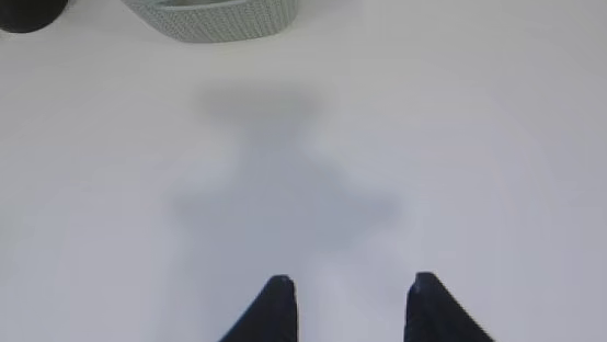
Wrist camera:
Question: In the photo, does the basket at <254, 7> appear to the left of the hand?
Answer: Yes

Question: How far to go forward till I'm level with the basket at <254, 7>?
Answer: About 33.3 centimetres

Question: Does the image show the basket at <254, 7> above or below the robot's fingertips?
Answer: Above

